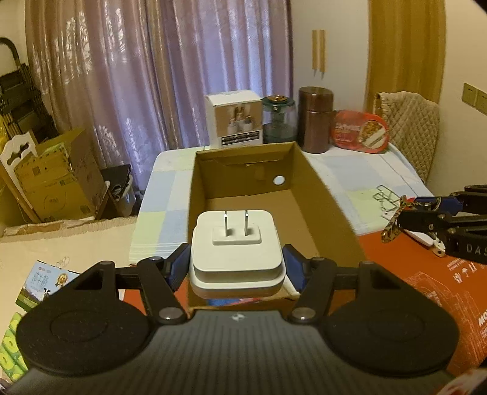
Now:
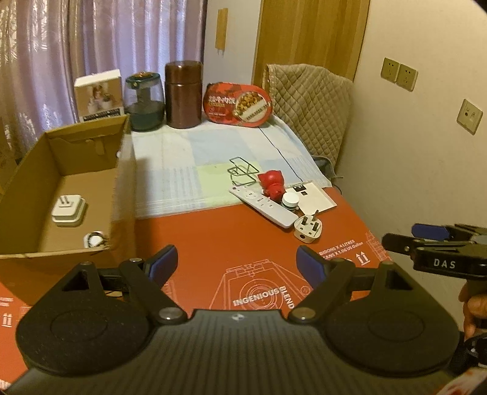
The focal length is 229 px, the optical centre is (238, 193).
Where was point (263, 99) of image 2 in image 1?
[383, 127]
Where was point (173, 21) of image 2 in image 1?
[261, 39]
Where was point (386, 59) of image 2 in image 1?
[465, 84]
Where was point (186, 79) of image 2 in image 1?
[320, 107]
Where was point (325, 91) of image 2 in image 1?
[420, 116]
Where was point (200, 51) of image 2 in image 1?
[289, 71]
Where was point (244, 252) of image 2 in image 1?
[406, 267]
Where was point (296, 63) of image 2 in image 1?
[399, 90]
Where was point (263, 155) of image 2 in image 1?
[392, 181]
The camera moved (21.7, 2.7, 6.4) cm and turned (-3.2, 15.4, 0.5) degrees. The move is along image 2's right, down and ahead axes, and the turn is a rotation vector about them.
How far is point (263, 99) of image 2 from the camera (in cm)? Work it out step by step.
In image 1: (383, 127)
Lens distortion: too large to triangulate
Depth ≈ 64.1 cm
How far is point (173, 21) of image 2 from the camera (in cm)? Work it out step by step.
In image 1: (261, 39)
Lens distortion: too large to triangulate
Depth ≈ 107.5 cm
